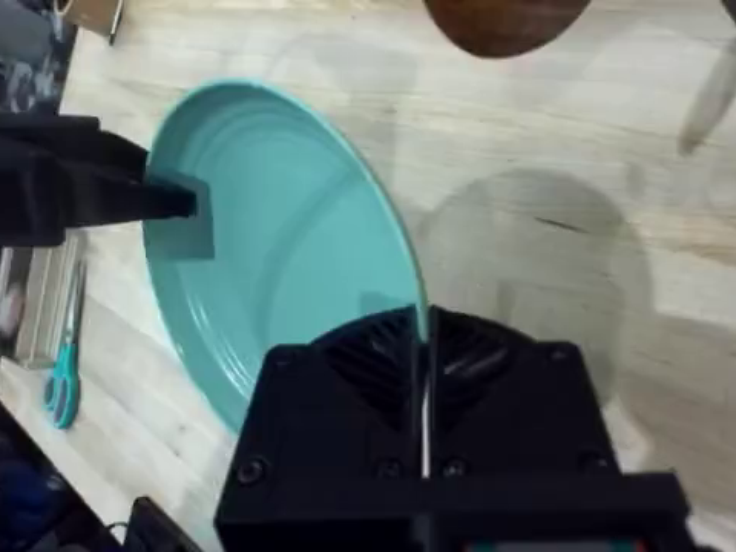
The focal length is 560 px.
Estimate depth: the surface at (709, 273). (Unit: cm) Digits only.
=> 29.3
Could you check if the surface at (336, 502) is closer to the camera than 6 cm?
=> no
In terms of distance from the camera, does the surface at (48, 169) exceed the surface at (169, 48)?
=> no
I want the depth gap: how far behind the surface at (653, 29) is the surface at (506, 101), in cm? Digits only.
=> 6.0
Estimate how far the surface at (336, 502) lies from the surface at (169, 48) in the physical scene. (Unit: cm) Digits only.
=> 69.9
